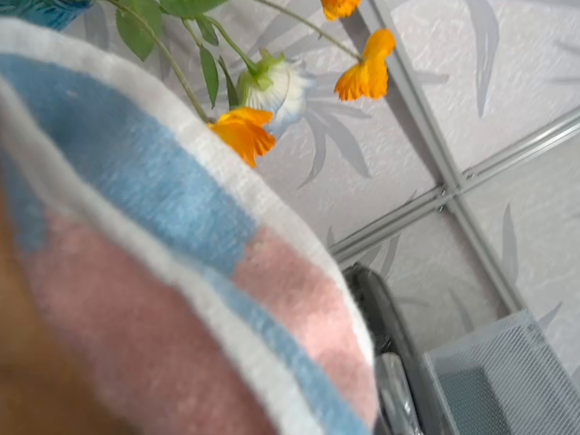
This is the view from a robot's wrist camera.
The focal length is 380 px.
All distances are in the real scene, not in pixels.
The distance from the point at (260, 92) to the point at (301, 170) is 34.5 centimeters.
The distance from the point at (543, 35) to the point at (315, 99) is 37.2 centimeters.
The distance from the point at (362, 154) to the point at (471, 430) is 43.7 centimeters.
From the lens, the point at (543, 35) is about 55.9 centimeters away.
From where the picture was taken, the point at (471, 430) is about 60.1 centimeters away.
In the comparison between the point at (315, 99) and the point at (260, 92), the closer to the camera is the point at (260, 92).
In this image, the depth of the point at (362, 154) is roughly 68.9 centimeters.
